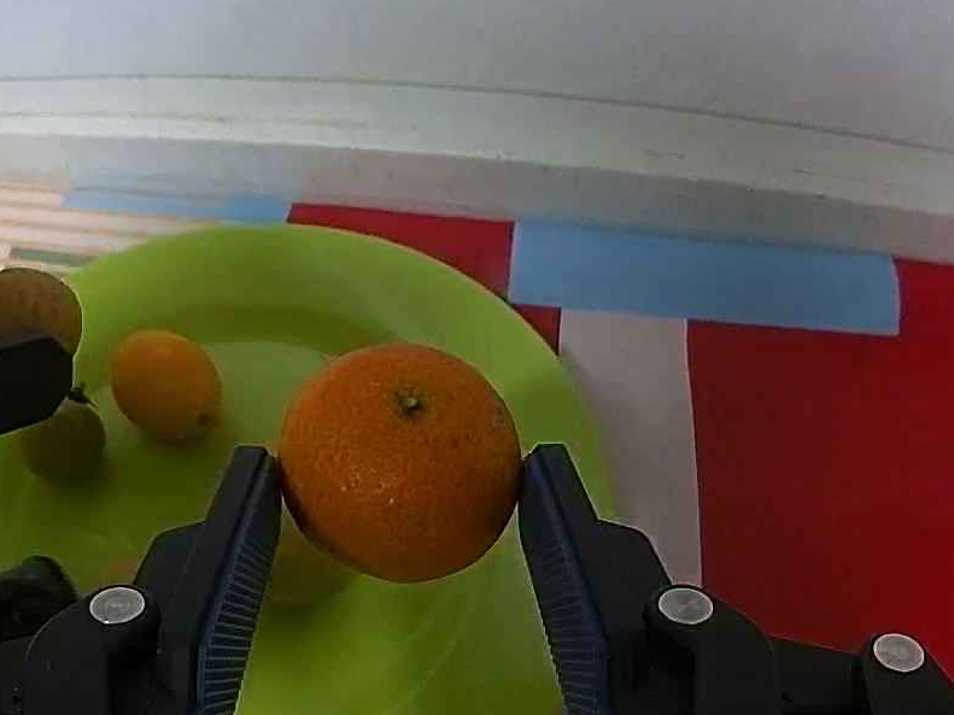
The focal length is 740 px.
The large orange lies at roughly 10.8 cm from the camera.
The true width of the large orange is 3.8 cm.
